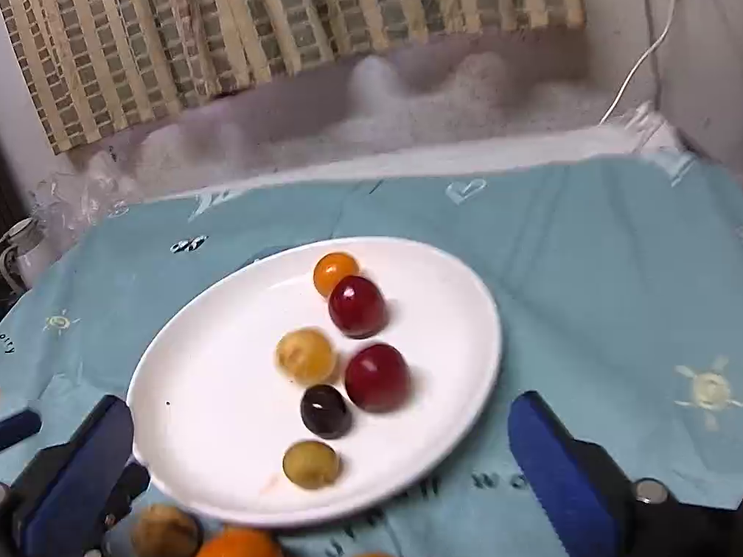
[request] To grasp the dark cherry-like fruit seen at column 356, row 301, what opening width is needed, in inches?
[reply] 1.7 in wide.
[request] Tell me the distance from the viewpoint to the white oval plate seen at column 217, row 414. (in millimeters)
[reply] Its depth is about 299 mm.
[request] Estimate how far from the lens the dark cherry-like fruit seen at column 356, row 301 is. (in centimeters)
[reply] That's 31.0 cm.
